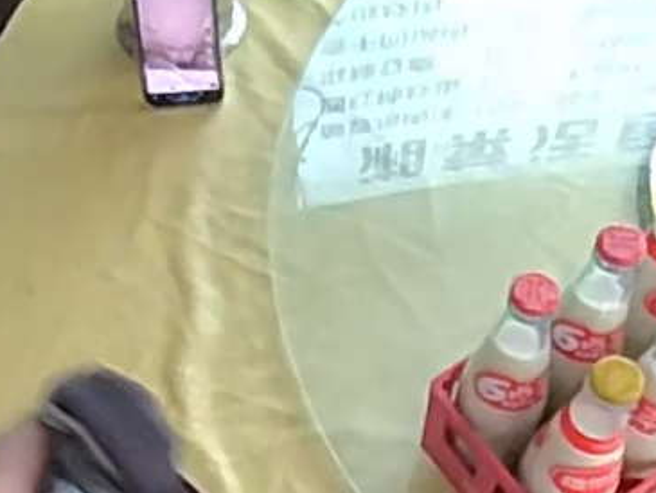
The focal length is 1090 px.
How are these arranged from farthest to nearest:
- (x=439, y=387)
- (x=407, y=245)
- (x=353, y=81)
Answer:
1. (x=353, y=81)
2. (x=407, y=245)
3. (x=439, y=387)

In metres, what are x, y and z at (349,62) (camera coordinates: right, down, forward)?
(0.046, -0.412, 2.454)

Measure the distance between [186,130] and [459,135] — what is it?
1.90m

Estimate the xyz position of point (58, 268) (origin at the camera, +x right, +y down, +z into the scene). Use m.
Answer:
(-0.232, 0.019, 0.916)

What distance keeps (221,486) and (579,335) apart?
285mm

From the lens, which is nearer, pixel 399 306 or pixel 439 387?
pixel 439 387

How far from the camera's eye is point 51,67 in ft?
3.45

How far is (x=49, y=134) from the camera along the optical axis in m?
1.02

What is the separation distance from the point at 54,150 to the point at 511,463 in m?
0.52

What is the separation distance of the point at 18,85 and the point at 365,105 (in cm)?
165.0

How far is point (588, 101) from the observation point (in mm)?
2721

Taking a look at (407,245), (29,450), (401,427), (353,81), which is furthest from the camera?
(353,81)

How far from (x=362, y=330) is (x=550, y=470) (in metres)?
0.26

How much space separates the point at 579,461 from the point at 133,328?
38.9 centimetres

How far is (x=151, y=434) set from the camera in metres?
0.40

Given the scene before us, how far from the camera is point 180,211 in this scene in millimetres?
949

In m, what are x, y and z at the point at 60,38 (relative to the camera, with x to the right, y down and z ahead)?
(-0.265, -0.206, 1.061)

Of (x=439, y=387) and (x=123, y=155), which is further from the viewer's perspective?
(x=123, y=155)

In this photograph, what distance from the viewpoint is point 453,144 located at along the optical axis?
2845 mm

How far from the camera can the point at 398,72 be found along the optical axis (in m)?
2.52

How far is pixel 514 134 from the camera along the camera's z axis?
2.93 m

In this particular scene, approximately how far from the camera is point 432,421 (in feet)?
2.51

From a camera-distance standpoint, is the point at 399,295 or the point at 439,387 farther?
the point at 399,295
